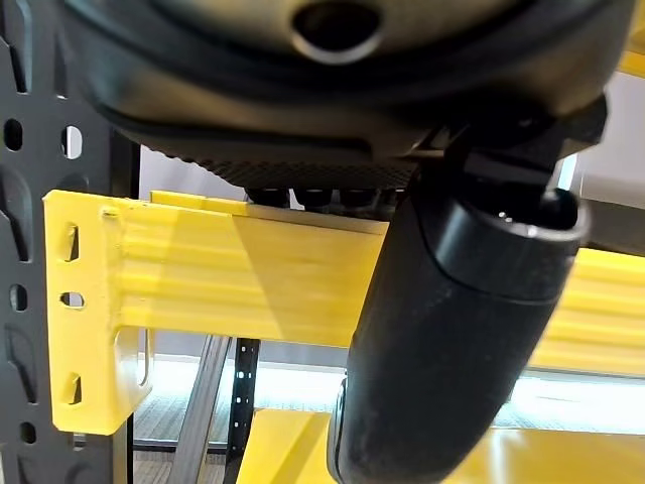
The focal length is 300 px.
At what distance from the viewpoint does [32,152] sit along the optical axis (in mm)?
117

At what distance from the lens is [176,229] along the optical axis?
11.6 centimetres

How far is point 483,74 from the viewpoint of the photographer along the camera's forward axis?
0.150ft

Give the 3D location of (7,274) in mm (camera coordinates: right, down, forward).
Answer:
(-132, 8, 120)

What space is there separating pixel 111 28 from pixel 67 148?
0.106 meters

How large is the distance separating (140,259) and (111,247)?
0.012 m

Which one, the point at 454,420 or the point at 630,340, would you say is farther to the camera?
the point at 630,340

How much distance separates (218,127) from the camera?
5.4 centimetres

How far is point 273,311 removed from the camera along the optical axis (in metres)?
0.126

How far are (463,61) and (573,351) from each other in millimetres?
147

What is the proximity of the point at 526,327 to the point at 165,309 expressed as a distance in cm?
12.4

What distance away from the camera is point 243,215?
120 millimetres

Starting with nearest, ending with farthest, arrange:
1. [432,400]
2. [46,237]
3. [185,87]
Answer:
1. [185,87]
2. [432,400]
3. [46,237]

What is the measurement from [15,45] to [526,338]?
7.81 inches

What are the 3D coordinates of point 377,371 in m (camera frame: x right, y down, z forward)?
(0.010, 0.028, 0.072)

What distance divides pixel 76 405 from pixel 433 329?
151mm

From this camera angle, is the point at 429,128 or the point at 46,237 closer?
the point at 429,128

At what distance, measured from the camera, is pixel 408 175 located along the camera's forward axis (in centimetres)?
7.4

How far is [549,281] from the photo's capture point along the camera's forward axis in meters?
0.056

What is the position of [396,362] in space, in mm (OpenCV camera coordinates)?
(14, 24, 68)

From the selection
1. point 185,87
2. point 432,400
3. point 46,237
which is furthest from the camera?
point 46,237

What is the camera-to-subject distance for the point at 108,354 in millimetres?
121

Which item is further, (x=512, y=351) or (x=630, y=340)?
(x=630, y=340)
